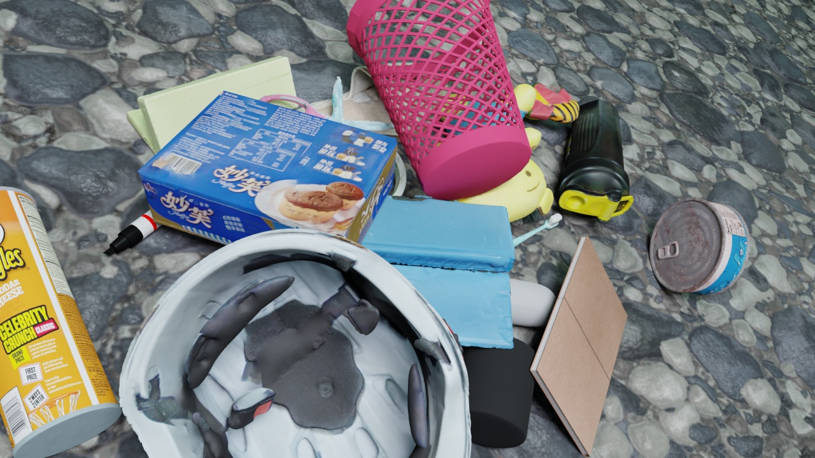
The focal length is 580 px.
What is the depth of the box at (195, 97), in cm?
68.9
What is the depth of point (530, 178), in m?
0.736
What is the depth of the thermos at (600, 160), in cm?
86.1
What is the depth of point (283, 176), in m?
0.555
